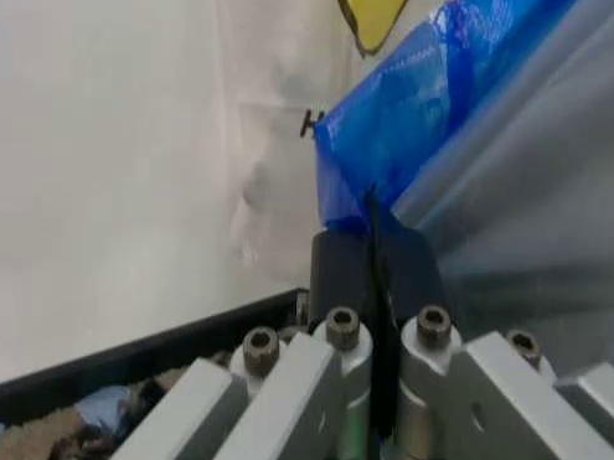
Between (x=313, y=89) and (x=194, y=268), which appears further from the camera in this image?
(x=194, y=268)

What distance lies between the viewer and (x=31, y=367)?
0.41m

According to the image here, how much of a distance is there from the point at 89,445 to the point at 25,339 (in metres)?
0.10

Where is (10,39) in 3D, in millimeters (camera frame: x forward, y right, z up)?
(289, -207, 100)

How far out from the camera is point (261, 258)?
336 millimetres

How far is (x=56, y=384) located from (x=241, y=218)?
0.26 m

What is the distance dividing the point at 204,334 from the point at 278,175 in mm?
242

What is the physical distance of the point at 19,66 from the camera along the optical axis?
0.977 ft

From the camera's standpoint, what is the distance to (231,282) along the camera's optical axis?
47.0cm

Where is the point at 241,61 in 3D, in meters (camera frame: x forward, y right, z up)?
(0.299, -0.048, 0.094)

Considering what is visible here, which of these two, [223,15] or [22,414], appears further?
[22,414]

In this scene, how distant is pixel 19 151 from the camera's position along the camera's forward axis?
12.69 inches

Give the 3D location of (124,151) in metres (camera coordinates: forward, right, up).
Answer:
(0.348, -0.154, 0.050)

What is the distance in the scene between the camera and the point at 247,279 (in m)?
0.48

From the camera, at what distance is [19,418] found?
423mm

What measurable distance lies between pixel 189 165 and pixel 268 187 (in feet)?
0.34

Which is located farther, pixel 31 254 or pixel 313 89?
pixel 31 254

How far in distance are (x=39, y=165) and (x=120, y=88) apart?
8.0cm

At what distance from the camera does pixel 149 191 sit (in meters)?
0.37

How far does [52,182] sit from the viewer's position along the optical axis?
33.9cm

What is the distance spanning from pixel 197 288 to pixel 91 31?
22.0 centimetres
